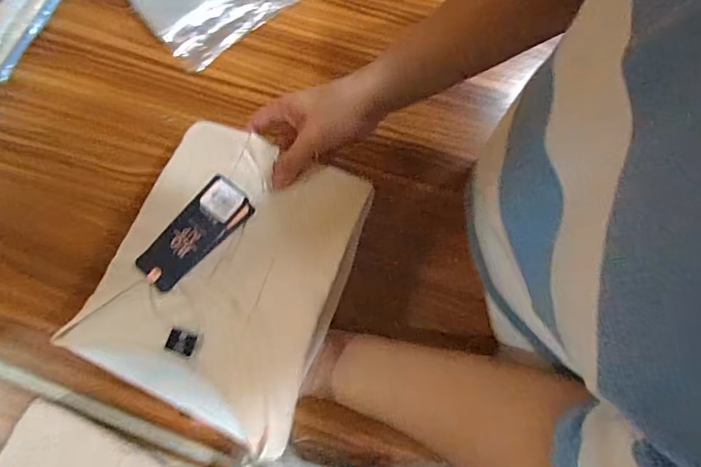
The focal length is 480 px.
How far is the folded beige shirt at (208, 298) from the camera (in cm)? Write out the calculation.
Endpoints: (336, 169), (194, 422)
True span: about 27.4 cm
Span in the image = sqrt((336 - 194)^2 + (422 - 169)^2) = 290 px
Distance = focal length * true span / span in the image = 480 * 27.4 / 290 = 45.4 cm
